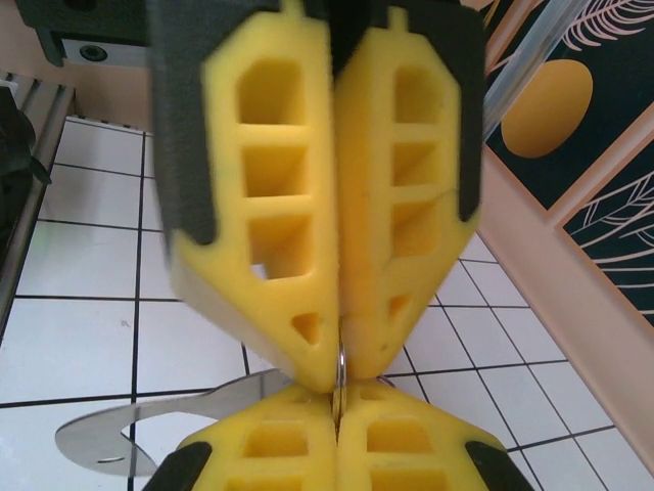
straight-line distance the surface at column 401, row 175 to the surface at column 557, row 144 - 75.0 cm
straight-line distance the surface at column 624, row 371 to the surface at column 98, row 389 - 66.7 cm
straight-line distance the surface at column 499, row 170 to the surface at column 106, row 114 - 71.8 cm
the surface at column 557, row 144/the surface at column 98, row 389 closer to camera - The surface at column 98, row 389
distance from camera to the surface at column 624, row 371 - 57.6 cm
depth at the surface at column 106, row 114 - 63.5 cm
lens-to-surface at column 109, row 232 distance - 44.0 cm
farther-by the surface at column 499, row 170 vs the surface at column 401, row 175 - 72.6 cm
